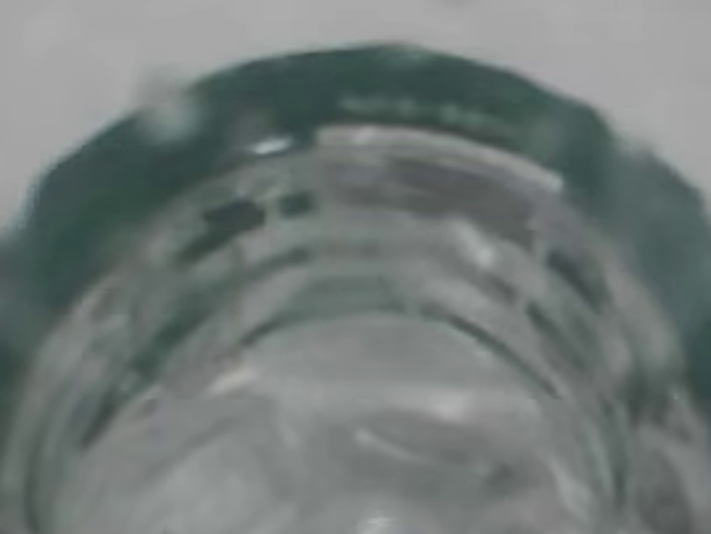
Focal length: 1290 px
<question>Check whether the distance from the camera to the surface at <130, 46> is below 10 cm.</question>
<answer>no</answer>
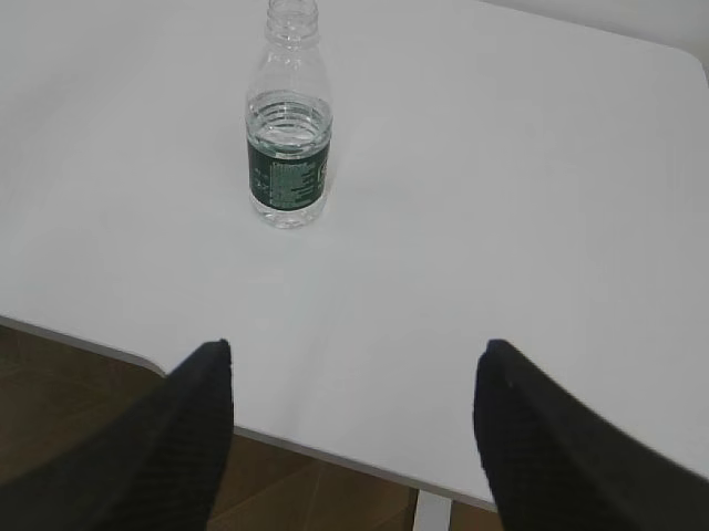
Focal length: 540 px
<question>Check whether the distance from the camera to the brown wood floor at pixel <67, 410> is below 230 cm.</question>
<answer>yes</answer>
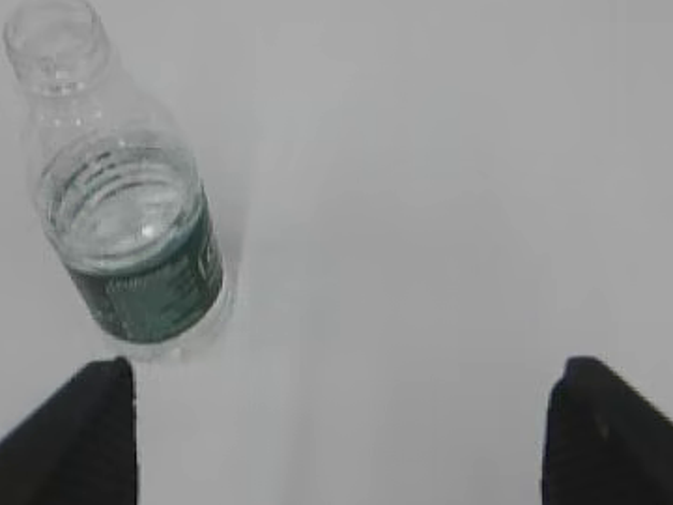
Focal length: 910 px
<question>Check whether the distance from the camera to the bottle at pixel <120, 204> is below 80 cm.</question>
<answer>yes</answer>
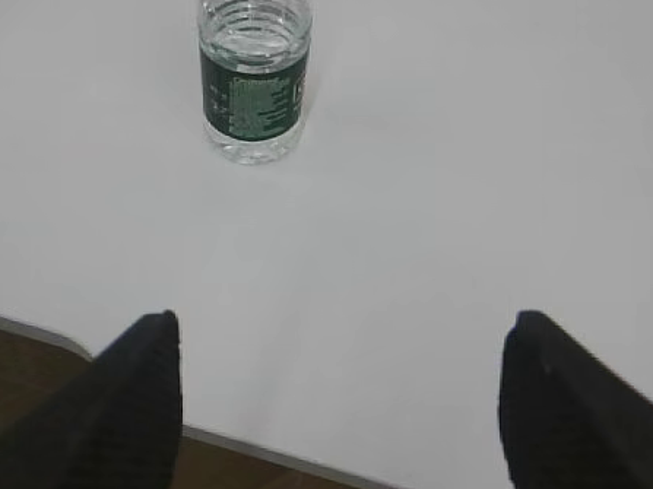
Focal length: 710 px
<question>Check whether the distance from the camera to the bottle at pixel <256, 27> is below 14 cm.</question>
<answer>no</answer>
